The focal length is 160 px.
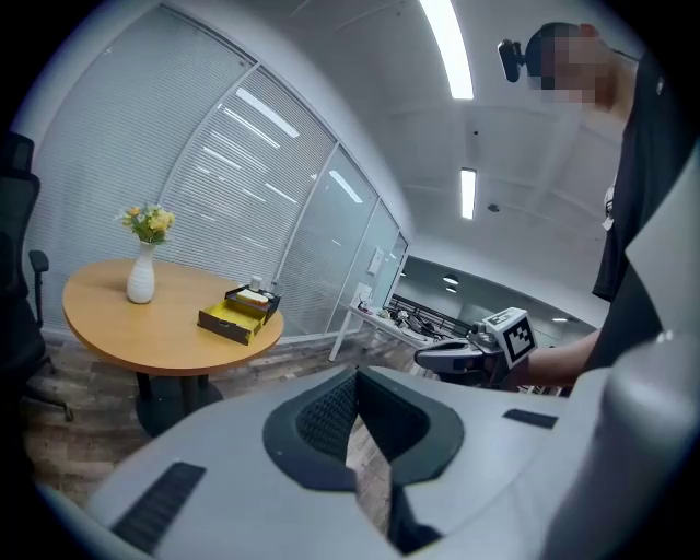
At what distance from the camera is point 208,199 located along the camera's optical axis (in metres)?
0.876

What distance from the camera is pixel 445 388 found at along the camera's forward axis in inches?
2.69

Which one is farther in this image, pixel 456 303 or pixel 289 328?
pixel 456 303

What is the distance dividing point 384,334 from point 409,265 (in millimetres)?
2217

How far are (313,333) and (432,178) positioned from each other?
3.329m

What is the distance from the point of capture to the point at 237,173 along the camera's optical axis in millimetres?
959

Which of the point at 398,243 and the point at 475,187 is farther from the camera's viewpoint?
the point at 398,243

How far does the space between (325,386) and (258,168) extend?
60.81 inches

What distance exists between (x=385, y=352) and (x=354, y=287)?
1.291 m

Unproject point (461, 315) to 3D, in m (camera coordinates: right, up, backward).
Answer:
(3.090, -0.971, -4.112)

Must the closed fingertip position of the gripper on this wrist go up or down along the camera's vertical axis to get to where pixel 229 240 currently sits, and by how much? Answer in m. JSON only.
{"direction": "up", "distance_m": 0.374}

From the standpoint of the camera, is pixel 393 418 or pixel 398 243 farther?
pixel 398 243

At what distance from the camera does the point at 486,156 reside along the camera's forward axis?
158.5 cm

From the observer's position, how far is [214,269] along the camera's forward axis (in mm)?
1070

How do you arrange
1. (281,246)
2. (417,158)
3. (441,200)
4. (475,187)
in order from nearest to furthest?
(281,246), (475,187), (417,158), (441,200)

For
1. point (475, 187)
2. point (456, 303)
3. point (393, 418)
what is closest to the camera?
point (393, 418)

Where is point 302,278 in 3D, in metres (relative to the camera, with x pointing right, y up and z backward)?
(-0.547, 0.032, -1.801)

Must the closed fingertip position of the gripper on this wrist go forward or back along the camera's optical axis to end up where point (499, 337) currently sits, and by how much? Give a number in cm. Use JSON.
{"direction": "forward", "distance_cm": 8.3}

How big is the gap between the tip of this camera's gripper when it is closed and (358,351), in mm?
2554

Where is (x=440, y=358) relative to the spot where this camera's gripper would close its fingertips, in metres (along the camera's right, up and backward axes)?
(0.130, -0.066, -0.114)

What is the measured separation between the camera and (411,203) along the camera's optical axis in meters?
3.344

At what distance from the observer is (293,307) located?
1838 mm

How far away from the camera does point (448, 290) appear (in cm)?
433.2

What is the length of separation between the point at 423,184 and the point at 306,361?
11.516 ft

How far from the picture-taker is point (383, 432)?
0.073 metres

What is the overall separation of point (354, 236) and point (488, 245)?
3202 millimetres

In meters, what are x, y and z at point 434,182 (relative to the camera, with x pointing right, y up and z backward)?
(1.544, 1.840, -2.601)
